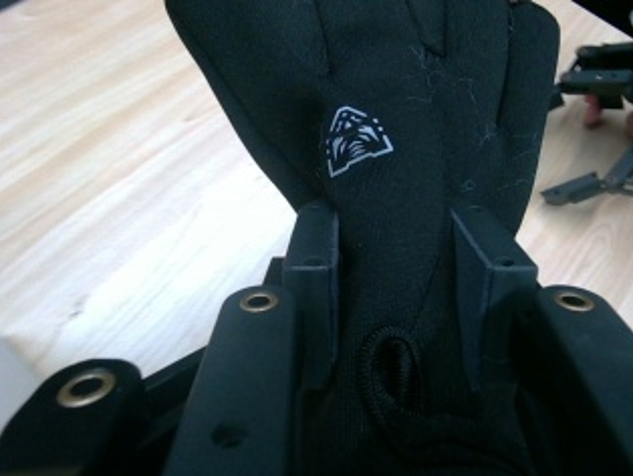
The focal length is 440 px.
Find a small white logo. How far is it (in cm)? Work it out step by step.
Location: (357, 142)
Endpoints: (323, 148), (380, 123)
Size in the image = sqrt((380 - 323)^2 + (148 - 123)^2) = 62 px
True size ≈ 1.5 cm
Distance = focal length * true size / size in the image = 440 * 1.5 / 62 = 10.6 cm
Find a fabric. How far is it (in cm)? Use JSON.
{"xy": [392, 273], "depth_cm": 9.7}
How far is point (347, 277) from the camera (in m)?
0.098
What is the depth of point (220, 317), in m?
0.071
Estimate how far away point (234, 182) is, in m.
0.319
